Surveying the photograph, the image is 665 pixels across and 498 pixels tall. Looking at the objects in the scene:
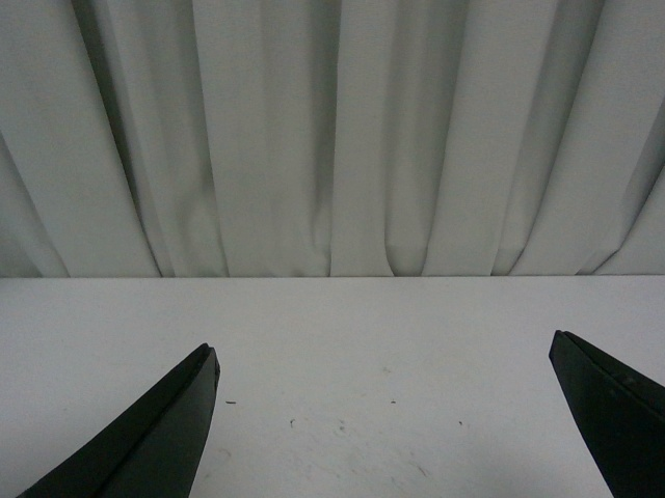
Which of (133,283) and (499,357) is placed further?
(133,283)

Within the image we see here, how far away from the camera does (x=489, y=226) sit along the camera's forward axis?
0.533 metres

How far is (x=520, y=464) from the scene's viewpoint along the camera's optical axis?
1.152ft

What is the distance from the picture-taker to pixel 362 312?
0.535 m

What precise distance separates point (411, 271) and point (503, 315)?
13.8 cm

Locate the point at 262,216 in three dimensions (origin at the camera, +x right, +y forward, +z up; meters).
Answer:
(-0.090, 0.531, 0.048)

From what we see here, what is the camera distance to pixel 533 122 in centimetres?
46.5

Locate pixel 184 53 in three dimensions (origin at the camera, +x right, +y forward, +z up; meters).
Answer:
(-0.157, 0.433, 0.212)

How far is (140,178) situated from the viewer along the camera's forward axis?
1.705ft

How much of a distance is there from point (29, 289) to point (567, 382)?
701 mm

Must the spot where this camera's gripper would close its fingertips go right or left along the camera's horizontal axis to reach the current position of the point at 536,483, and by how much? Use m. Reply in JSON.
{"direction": "right", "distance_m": 0.159}

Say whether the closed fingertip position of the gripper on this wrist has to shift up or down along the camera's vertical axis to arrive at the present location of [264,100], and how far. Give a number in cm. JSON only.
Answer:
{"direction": "up", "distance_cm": 18.7}

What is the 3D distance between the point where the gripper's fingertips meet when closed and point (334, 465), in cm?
29.9

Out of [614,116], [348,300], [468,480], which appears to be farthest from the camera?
[348,300]

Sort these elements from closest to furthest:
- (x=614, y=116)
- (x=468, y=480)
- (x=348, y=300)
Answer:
(x=468, y=480)
(x=614, y=116)
(x=348, y=300)

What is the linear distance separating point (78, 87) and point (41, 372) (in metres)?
0.318

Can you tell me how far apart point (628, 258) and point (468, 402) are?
0.355 meters

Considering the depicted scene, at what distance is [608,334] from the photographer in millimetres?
493

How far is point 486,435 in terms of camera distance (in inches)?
14.83

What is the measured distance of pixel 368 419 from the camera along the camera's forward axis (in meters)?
0.394

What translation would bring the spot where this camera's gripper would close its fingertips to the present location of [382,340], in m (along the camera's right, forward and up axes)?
(0.051, 0.390, -0.080)

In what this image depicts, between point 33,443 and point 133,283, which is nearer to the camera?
point 33,443

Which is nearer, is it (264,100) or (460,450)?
(460,450)

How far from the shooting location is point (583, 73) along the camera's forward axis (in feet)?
1.397

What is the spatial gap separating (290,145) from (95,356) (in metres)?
0.333

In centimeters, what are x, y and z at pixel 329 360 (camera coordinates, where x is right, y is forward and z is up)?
(-0.3, 46.4, -12.0)

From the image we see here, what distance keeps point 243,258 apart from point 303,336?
0.155 m
